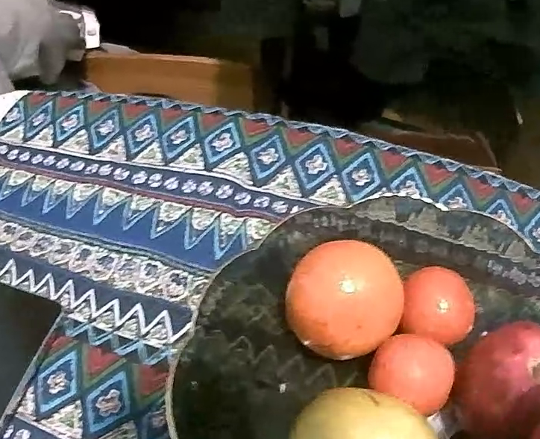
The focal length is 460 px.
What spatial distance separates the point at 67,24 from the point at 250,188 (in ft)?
1.761

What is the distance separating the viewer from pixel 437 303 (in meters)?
0.234

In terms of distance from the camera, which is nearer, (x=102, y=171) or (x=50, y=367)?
(x=50, y=367)

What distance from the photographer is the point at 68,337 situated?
25.7 centimetres

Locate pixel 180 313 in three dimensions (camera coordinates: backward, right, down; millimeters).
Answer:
(-271, -55, 57)

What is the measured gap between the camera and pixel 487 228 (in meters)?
0.261

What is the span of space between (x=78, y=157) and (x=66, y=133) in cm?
3.4

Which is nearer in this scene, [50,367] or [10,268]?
[50,367]

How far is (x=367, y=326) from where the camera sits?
222 millimetres

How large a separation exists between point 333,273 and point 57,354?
171 mm

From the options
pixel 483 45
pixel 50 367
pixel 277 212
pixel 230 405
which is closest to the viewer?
pixel 230 405

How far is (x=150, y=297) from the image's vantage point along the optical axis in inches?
10.93

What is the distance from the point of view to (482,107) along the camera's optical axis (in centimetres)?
72.7

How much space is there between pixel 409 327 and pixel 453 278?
0.127ft

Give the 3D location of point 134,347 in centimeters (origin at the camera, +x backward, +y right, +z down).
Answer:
(-25.6, -8.1, 7.4)

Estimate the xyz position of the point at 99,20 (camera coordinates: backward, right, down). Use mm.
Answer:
(-834, -335, -426)

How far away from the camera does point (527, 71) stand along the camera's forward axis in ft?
1.810

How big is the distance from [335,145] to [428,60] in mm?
284

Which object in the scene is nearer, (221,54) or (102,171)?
(102,171)

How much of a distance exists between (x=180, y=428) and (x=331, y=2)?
0.518 metres

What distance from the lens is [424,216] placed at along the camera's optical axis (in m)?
0.272

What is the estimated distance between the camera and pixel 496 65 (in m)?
0.571

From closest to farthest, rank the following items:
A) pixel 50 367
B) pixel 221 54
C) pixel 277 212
pixel 50 367, pixel 277 212, pixel 221 54
